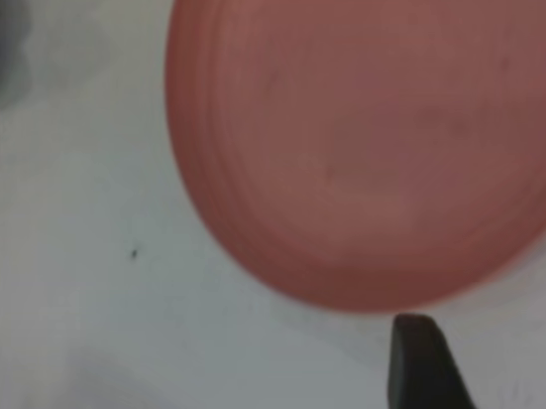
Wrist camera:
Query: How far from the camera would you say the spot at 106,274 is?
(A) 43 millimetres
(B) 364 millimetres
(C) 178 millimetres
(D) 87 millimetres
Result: B
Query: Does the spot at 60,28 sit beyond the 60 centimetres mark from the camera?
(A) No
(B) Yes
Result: A
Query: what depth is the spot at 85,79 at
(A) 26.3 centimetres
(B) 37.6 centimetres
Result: B
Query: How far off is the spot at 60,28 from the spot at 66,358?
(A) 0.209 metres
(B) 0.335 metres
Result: A
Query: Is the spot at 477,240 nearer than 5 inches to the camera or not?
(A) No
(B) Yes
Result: A
